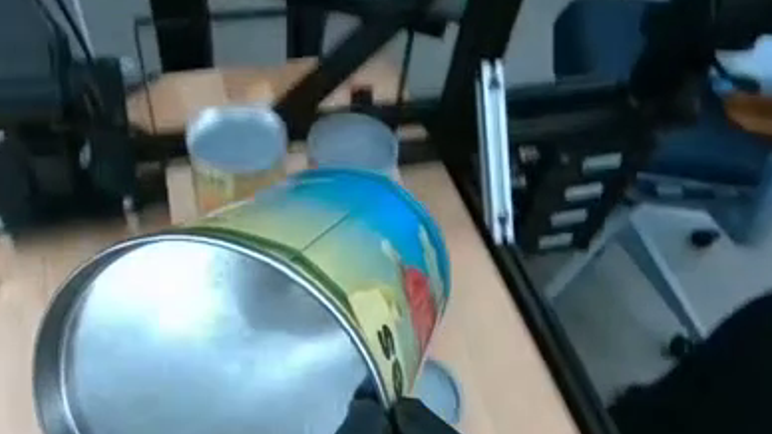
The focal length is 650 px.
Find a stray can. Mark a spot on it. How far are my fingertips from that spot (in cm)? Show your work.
Where the fingertips would meet: at (383, 423), depth ≈ 11.0 cm
Stray can: at (235, 134), depth ≈ 43.0 cm
Ahead = object depth - fingertip depth = 43.0 - 11.0 = 32.0 cm
Right of the fingertips ≈ -6.9 cm
Down from the fingertips ≈ -13.7 cm
Total distance = √(ahead² + right² + down²) = √(32.0² + (-6.9)² + (-13.7)²) = 35.5 cm
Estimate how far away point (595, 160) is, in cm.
67.8
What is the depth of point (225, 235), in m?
0.10
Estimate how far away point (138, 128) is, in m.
0.61
